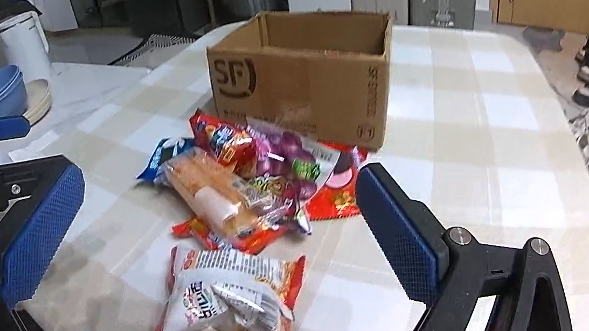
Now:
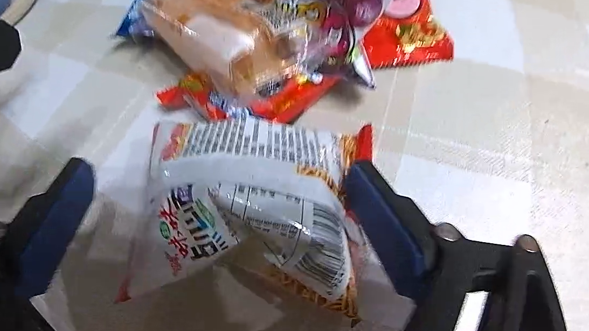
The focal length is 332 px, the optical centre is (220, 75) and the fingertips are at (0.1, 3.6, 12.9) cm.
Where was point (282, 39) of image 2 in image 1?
[254, 207]
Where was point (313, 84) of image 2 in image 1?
[272, 230]
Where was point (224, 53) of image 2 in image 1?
[220, 215]
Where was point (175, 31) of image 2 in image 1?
[189, 192]
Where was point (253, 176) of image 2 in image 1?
[232, 280]
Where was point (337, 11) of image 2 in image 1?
[291, 187]
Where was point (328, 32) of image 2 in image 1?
[284, 201]
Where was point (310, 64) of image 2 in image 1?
[271, 220]
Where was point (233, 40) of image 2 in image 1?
[225, 207]
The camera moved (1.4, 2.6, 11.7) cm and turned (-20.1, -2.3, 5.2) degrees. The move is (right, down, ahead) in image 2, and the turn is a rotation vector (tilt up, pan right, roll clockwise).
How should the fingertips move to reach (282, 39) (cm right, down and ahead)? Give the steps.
Match in image 1: (254, 207)
Lens distortion: too large to triangulate
Depth by eye: about 15.1 cm
Right of the camera = (x - centre x) * depth / focal length = (282 - 220) * 15.1 / 332 = 2.8 cm
Down from the camera = (y - centre y) * depth / focal length = (39 - 75) * 15.1 / 332 = -1.6 cm
From the fingertips = (right, down, depth) - fingertips = (2.8, -1.6, 15.1) - (0.1, 3.6, 12.9) = (2.7, -5.2, 2.2) cm
Between the fingers? no
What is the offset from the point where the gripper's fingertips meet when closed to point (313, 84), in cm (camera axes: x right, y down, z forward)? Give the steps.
Match in image 1: (272, 230)
Lens distortion: too large to triangulate
Depth by eye: about 16.6 cm
Right of the camera: about 4.8 cm
Down from the camera: about 0.5 cm
From the fingertips = (right, down, depth) - fingertips = (4.8, 0.5, 16.6) - (0.1, 3.6, 12.9) = (4.7, -3.1, 3.7) cm
Between the fingers? no
